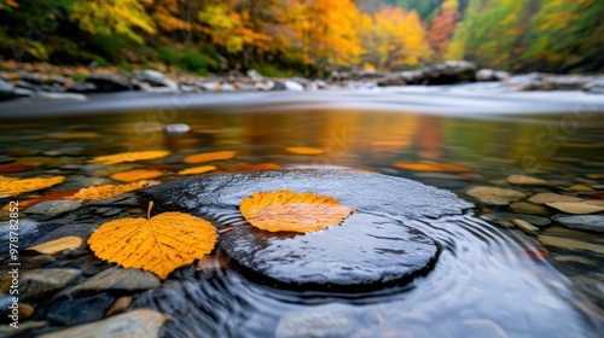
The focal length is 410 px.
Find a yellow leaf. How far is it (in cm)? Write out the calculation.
Location: (154, 242)
Opposite edges: (88, 244), (215, 238)
Apparent size = sqrt((215 - 88)^2 + (244 - 238)^2) = 127 px
True size: about 7.2 cm
Distance from the camera = focal length * true size / apparent size = 410 * 7.2 / 127 = 23.2 cm
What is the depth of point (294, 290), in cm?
19.5
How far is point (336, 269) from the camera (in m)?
0.203
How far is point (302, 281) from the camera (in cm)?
19.6
